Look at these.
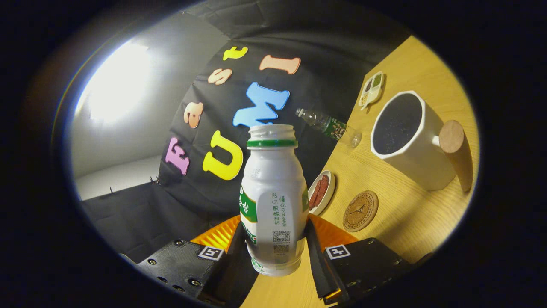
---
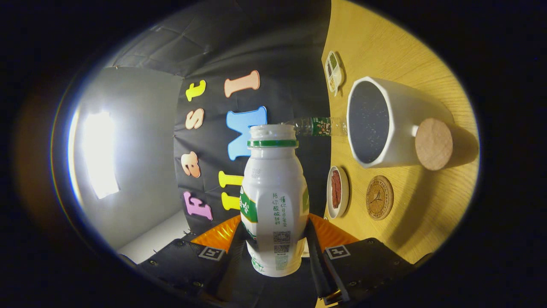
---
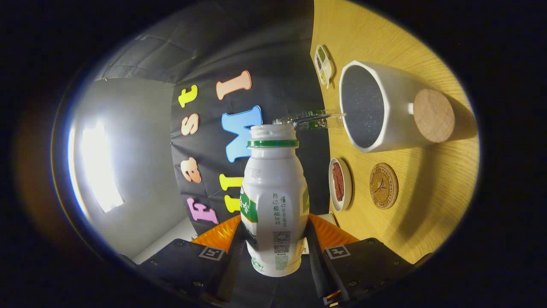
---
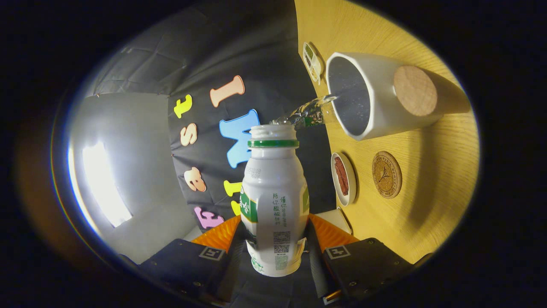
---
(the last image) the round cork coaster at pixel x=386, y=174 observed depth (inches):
7.1
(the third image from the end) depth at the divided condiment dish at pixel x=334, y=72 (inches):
14.9
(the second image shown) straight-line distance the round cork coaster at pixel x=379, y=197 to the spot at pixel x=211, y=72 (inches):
49.6
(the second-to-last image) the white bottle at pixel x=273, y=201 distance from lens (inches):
3.6
